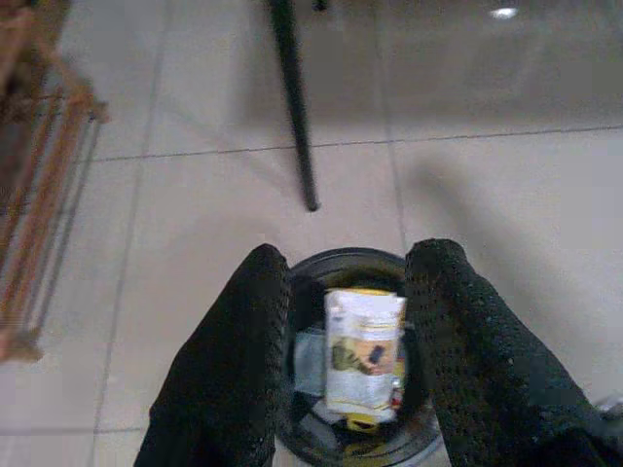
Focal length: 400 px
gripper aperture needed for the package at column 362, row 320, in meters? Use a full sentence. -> To grasp the package at column 362, row 320, the gripper must open about 0.098 meters.
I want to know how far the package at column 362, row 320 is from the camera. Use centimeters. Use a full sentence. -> The camera is separated from the package at column 362, row 320 by 56.0 centimeters.
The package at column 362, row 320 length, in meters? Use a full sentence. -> Based on the photo, the length of the package at column 362, row 320 is estimated at 0.168 meters.
